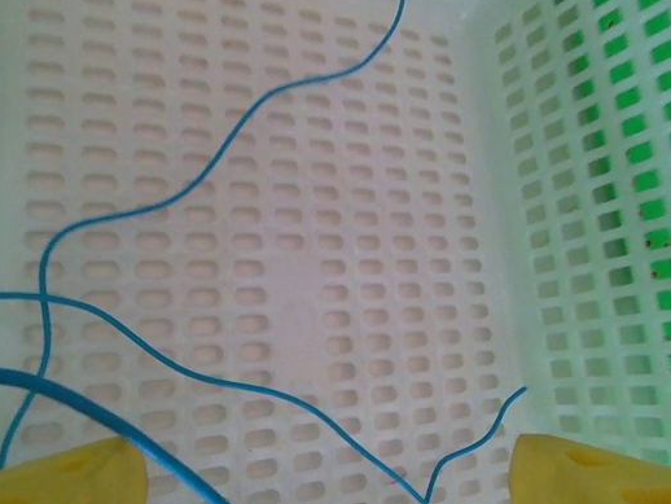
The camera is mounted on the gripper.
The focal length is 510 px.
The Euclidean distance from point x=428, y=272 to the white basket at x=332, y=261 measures 4.1cm.
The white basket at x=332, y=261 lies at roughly 18.7cm from the camera.
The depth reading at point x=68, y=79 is 16.4cm.
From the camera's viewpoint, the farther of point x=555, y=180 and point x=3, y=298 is point x=555, y=180.
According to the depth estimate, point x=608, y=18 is 19.3cm from the camera.
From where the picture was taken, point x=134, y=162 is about 16.6cm away.
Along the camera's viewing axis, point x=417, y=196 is 20.9cm out.
